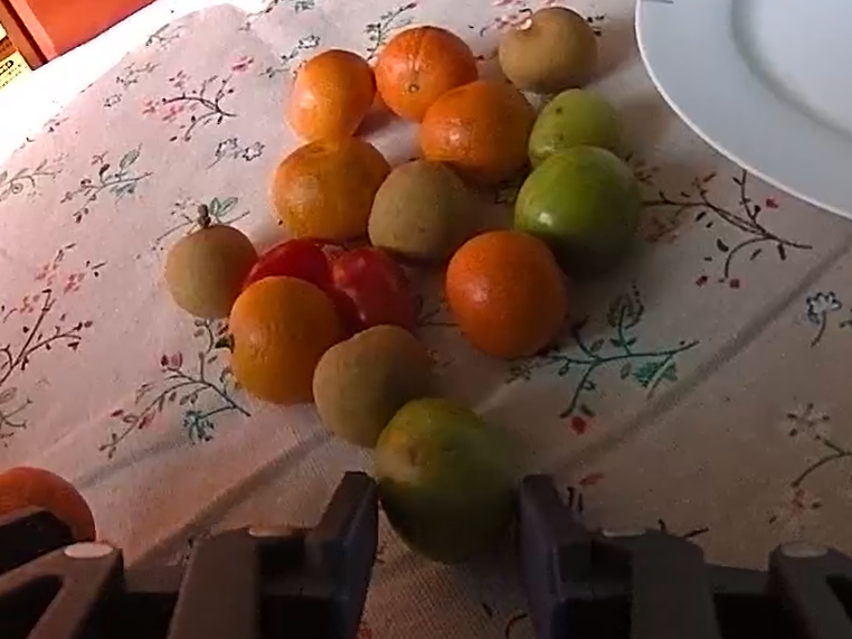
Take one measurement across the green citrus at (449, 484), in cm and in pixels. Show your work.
Physical size ≈ 3.3 cm
Edges: (420, 399), (475, 557)
Size in the image = √((475 - 420)² + (557 - 399)²) = 167 px
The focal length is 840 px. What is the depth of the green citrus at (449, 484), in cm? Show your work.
Depth = focal length · physical size / size in the image = 840 · 3.3 / 167 = 16.6 cm
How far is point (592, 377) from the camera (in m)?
0.188
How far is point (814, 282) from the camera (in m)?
0.186
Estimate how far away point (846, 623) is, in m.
0.069
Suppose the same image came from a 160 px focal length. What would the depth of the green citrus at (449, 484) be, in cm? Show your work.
Depth = focal length · physical size / size in the image = 160 · 3.3 / 167 = 3.2 cm
